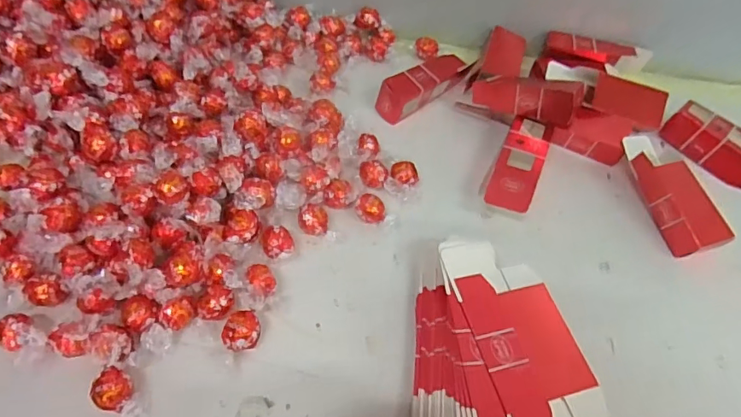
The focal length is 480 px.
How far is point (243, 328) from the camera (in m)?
0.385
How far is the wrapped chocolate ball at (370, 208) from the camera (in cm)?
48.1
